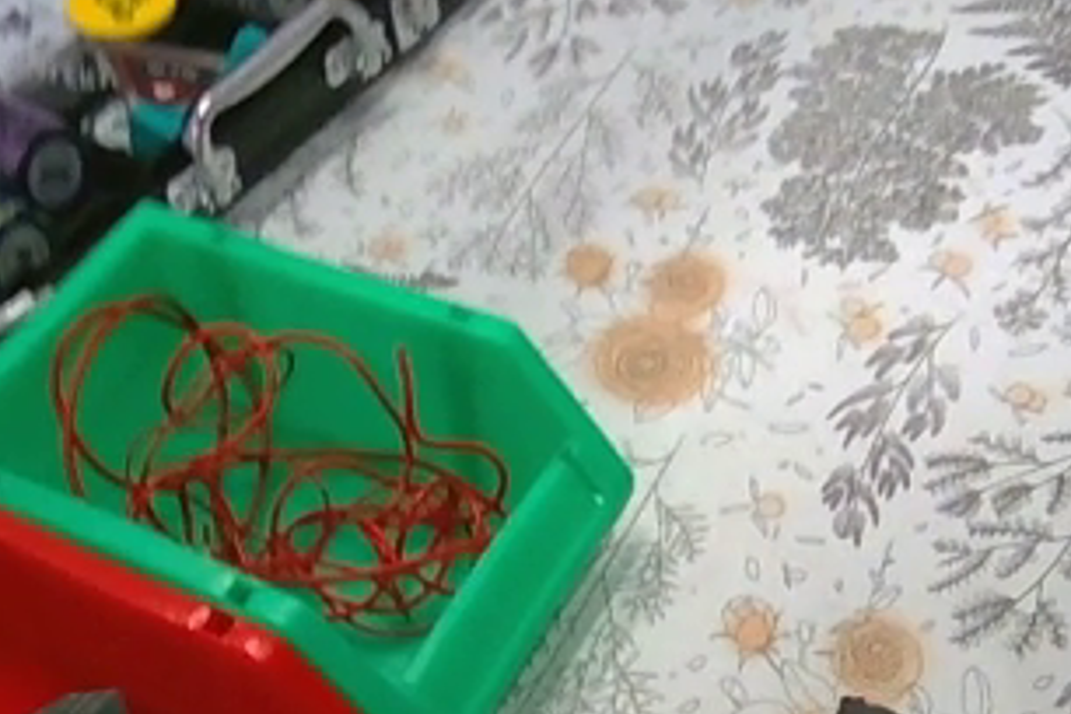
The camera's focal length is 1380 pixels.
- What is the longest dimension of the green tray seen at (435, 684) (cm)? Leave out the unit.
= 18.5
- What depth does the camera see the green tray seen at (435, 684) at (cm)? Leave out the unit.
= 37.5
